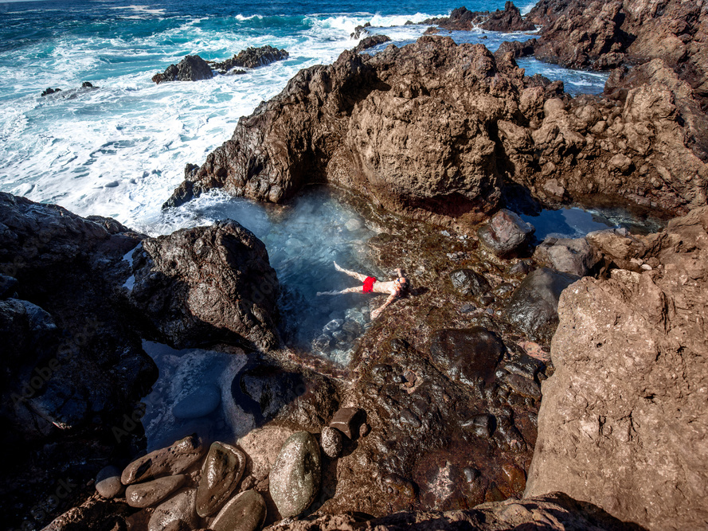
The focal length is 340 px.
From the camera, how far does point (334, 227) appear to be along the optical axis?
7537 millimetres

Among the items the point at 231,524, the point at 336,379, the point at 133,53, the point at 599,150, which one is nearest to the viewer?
the point at 231,524

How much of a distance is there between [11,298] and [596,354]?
6851mm

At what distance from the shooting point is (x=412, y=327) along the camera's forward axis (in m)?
5.47

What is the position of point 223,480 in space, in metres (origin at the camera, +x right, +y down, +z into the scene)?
(-1.46, 2.42, 3.91)

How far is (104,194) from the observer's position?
968 centimetres

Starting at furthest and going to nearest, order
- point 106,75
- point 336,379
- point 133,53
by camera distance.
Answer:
point 133,53, point 106,75, point 336,379

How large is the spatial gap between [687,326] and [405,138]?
17.0ft

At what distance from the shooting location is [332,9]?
39619mm

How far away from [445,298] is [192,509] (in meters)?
4.50

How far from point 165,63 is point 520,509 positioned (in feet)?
93.3

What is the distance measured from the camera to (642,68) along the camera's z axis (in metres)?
13.8

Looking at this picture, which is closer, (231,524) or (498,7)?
(231,524)

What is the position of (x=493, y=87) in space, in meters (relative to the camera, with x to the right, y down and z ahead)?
(2.96, -3.76, 7.23)

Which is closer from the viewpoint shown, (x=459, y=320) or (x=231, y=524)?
(x=231, y=524)

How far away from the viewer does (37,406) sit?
4017mm

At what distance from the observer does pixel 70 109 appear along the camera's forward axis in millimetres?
15437

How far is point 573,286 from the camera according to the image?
375 centimetres

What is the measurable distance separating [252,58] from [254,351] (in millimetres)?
22900

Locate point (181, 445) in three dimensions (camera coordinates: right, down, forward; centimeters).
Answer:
(-210, 221, 426)

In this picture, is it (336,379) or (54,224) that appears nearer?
(336,379)

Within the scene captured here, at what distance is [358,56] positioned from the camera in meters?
7.94

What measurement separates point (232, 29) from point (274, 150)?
99.9ft
